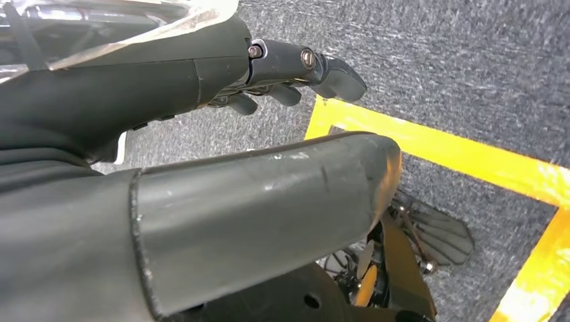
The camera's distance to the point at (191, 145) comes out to 1110 mm.
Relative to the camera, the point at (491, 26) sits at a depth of 522 mm.
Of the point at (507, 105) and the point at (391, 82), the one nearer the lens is the point at (507, 105).
